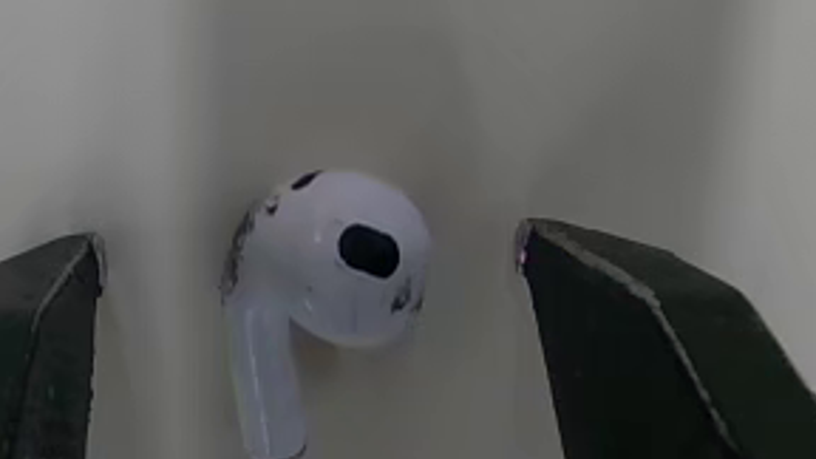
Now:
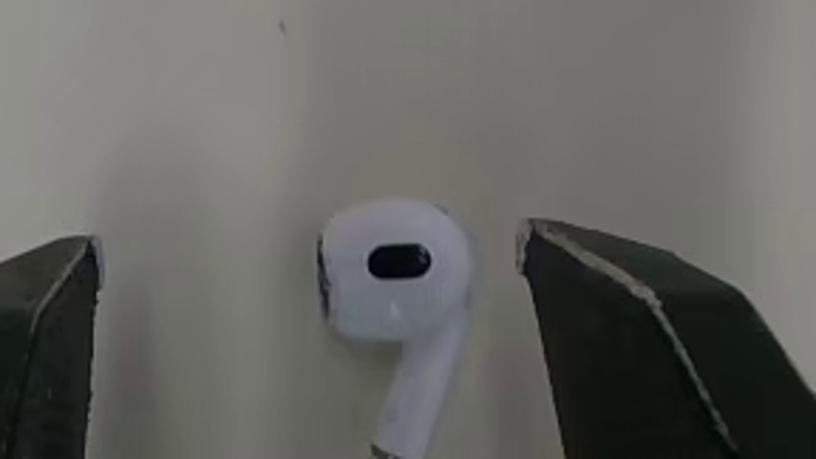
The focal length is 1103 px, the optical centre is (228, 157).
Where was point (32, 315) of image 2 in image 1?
on the gripper
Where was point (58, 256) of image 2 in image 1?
on the gripper
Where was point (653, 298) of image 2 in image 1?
on the gripper
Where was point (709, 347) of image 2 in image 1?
on the gripper
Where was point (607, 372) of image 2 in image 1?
on the gripper
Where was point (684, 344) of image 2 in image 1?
on the gripper
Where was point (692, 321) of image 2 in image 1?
on the gripper
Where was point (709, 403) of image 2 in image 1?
on the gripper
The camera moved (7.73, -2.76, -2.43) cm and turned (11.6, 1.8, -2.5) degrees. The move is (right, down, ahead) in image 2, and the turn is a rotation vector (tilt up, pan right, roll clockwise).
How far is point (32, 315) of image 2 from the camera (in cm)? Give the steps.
In image 1: it moves with the camera, so can't triangulate
Depth ≈ 7.8 cm
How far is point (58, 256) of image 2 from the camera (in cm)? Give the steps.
In image 1: it moves with the camera, so can't triangulate
Depth ≈ 9.2 cm
